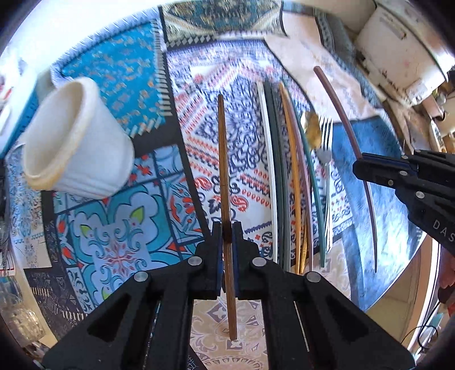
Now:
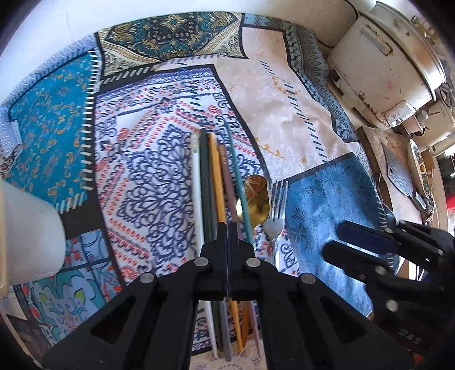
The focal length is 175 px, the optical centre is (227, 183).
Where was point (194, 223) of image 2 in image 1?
[265, 143]
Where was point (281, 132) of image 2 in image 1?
[323, 90]
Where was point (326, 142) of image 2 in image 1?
[357, 104]
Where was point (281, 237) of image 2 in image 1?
[330, 164]
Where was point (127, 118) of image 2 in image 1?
[199, 68]
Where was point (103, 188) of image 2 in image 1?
[183, 113]
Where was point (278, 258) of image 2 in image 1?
[330, 181]
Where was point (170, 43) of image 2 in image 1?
[223, 21]
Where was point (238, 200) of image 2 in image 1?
[297, 129]
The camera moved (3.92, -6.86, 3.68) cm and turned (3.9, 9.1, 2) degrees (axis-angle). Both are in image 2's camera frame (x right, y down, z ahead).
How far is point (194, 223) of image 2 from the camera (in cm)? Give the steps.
Same point in image 1: (265, 143)
Lens distortion: small
With the camera's turn undone = (265, 143) rotated by (-3.9, -9.1, -2) degrees = (235, 155)
Shift in y = 155 - 223 = -68 px
Pixels from centre = 155 - 183 = -28 px
Depth = (focal length · move down - pixels from centre · move ahead) / shift = (175 · (-6.86) - (-28) · 3.68) / (-68) = (-1200.5 - (-103.04)) / (-68) = -1097.46 / (-68) = 16.1 cm
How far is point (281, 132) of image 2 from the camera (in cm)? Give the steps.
Same point in image 1: (323, 90)
Lens distortion: too large to triangulate
Estimated depth ≈ 20.8 cm
